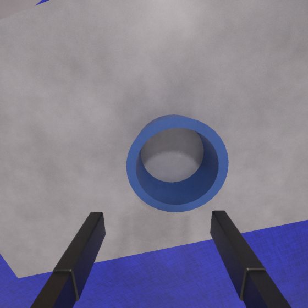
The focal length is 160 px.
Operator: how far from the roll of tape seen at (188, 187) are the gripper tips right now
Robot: 8 cm
